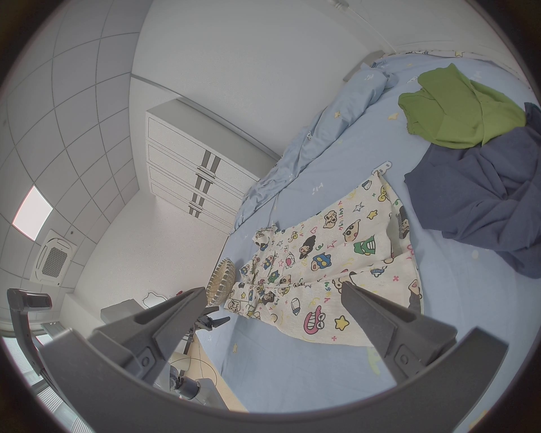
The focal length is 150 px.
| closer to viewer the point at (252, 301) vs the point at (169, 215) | The point at (252, 301) |
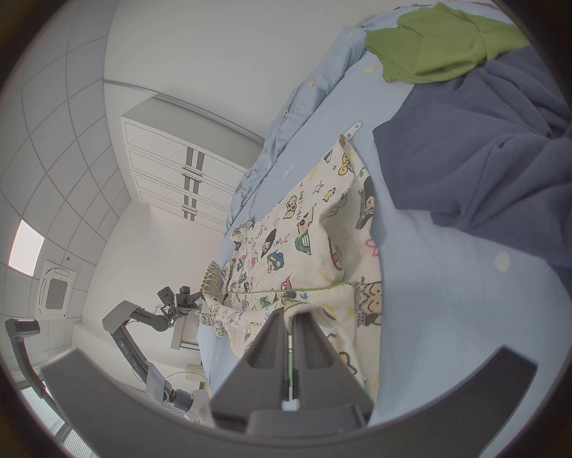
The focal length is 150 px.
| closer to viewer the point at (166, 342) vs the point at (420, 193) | The point at (420, 193) |
